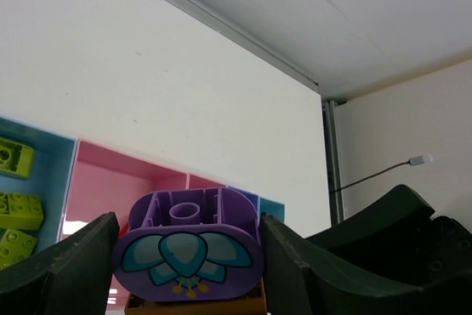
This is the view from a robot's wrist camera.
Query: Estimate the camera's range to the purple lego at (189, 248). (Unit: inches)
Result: Roughly 5 inches
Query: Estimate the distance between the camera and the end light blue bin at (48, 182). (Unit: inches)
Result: Roughly 14 inches
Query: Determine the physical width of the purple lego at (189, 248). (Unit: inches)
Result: Roughly 2 inches
